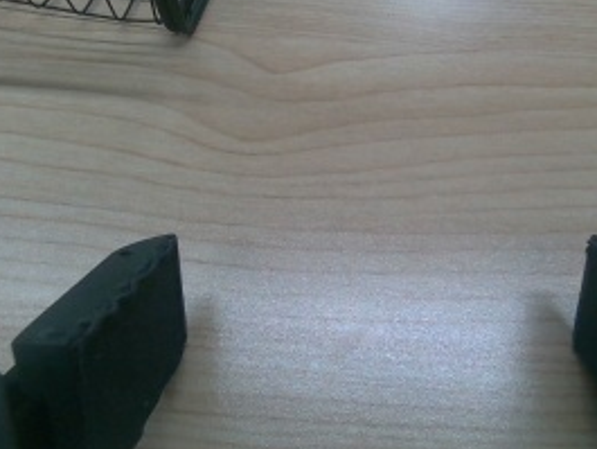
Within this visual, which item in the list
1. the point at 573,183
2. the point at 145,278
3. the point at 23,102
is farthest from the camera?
the point at 23,102

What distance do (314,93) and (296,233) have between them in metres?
0.044

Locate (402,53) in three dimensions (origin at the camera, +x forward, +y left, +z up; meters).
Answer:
(0.144, -0.031, 0.051)

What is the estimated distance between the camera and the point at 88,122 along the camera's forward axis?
138 mm

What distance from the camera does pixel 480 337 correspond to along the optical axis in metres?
0.103

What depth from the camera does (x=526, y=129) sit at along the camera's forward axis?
0.419 ft

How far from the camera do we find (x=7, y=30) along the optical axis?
0.516 ft

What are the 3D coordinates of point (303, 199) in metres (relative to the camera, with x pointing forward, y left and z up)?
(0.122, -0.001, 0.006)

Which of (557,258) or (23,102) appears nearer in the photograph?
(557,258)

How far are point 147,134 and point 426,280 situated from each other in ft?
0.270

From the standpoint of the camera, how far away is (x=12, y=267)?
11.8cm

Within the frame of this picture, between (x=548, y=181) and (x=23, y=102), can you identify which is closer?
(x=548, y=181)

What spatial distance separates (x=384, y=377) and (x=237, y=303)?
0.036 metres

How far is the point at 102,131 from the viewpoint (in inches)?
5.35

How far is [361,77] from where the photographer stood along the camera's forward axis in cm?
14.0

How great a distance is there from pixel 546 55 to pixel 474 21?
2.4 cm

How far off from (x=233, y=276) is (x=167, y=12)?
8.3 cm

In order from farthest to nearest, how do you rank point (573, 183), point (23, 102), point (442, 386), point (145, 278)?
point (23, 102)
point (573, 183)
point (442, 386)
point (145, 278)

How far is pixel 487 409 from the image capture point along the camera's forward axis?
3.80 inches

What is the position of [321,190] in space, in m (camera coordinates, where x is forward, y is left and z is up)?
(0.123, -0.006, 0.008)

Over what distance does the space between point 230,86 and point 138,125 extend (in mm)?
27

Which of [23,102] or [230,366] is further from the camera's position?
[23,102]

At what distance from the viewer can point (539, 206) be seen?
11.7 cm
